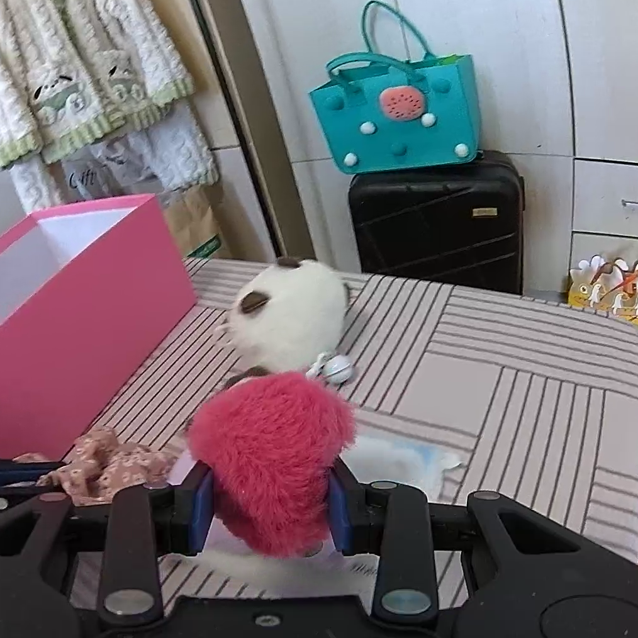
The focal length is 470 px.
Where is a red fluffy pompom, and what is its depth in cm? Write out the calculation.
Location: (274, 448)
Opposite edges: (241, 539), (288, 373)
Size in pixels = sqrt((288 - 241)**2 + (539 - 373)**2) = 173 px
Actual size ~ 5.4 cm
Depth = focal length * actual size / size in pixels = 470 * 5.4 / 173 = 14.7 cm
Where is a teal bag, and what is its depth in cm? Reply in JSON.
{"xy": [399, 114], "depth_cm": 71.8}
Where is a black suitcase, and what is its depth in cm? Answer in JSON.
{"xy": [437, 221], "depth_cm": 80.1}
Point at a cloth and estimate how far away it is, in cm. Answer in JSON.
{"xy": [116, 467], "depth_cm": 21.8}
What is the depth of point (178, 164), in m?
1.223
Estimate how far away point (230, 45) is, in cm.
104.0
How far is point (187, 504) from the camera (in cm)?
11.0
